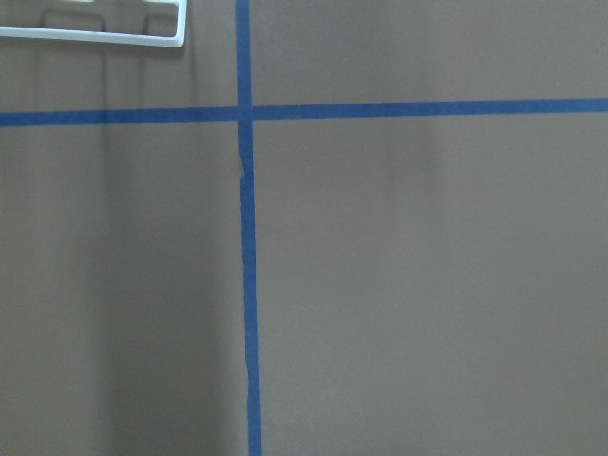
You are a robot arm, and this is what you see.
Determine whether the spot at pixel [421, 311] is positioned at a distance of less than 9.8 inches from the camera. no
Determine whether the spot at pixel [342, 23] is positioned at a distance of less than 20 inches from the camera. yes
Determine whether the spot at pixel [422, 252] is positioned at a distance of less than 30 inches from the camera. yes
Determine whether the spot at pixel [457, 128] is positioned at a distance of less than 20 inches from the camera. yes
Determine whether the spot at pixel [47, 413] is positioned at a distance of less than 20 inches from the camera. yes
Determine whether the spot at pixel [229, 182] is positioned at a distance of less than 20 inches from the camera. yes
